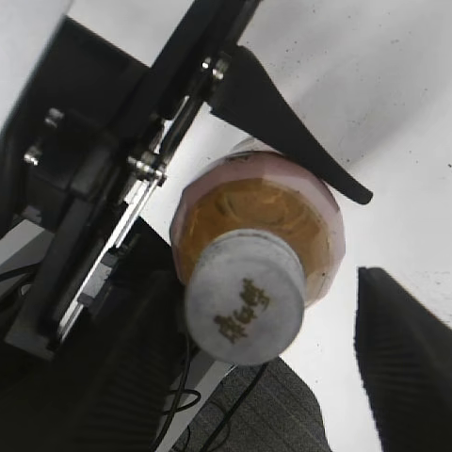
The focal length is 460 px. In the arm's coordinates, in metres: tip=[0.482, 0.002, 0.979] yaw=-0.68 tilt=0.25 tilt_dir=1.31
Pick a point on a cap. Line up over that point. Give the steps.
Cap: pixel (245, 297)
Where the gripper would land: (267, 305)
Gap right in the picture ≈ -0.005 m
Gap up in the picture ≈ 0.006 m
Picture right, in the arm's axes = (cos(yaw), sin(yaw)) = (cos(-0.68), sin(-0.68)) = (0.778, -0.629)
Picture up, in the arm's axes = (-sin(yaw), cos(yaw)) = (0.629, 0.778)
Move = gap right × picture right + gap up × picture up = -0.005 × (0.778, -0.629) + 0.006 × (0.629, 0.778) = (0.000, 0.008) m
Goal = tip + move = (0.482, 0.002) + (0.000, 0.008) = (0.482, 0.010) m
Distance to move = √(0.000² + 0.008²) = 0.008 m
Lined up before the move (within 0.02 m)? 0.008 < 0.02, so yes
